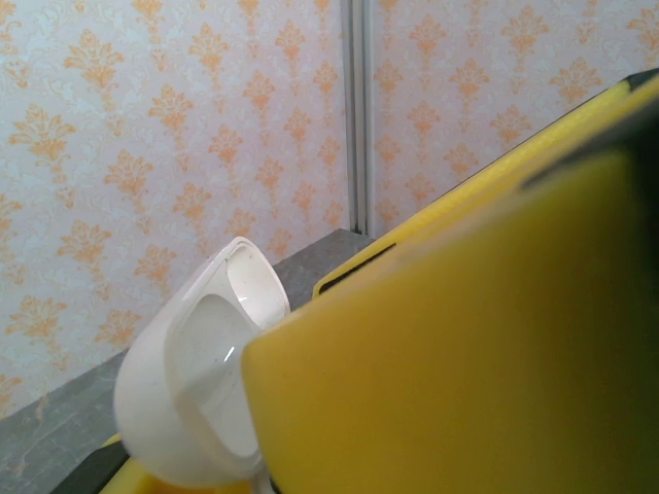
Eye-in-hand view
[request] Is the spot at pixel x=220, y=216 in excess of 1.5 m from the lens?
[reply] No
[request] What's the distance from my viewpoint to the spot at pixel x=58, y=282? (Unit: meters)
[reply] 0.454
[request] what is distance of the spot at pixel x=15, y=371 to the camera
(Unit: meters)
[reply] 0.446
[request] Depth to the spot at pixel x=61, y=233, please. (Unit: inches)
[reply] 17.5
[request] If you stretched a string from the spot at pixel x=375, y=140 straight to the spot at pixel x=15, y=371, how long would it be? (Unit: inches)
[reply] 24.8
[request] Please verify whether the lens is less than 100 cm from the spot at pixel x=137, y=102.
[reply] Yes
